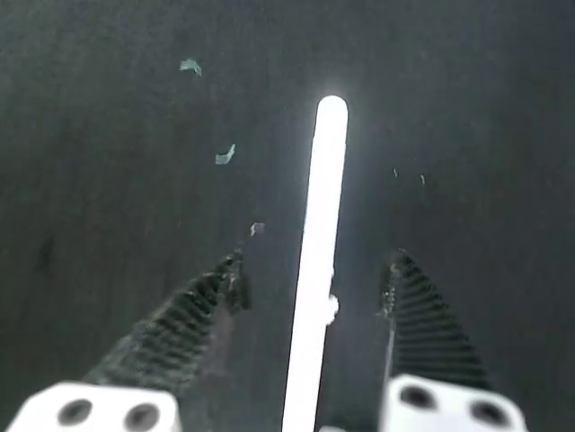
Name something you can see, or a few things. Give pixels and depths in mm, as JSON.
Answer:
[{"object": "white stick", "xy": [325, 180], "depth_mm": 157}]

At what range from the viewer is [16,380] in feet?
0.518

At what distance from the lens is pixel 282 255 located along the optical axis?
15.9 cm

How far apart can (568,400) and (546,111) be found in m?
0.119

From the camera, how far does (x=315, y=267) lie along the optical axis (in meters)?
0.160

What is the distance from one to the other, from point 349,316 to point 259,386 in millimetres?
46

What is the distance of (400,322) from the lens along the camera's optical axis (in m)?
0.098

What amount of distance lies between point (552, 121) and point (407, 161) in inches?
2.30

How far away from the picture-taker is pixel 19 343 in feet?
0.514

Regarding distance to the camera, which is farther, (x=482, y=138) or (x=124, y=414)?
(x=482, y=138)

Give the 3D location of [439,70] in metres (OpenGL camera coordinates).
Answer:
(0.060, 0.053, -0.155)

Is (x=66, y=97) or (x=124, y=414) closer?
(x=124, y=414)

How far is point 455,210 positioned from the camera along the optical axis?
0.160 metres

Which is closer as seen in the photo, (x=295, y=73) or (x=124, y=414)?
(x=124, y=414)

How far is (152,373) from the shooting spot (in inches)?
3.32

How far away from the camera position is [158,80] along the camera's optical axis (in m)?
0.152

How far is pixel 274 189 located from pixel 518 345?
11.7 centimetres

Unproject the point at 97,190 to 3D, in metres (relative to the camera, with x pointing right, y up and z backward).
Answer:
(-0.070, 0.008, -0.154)
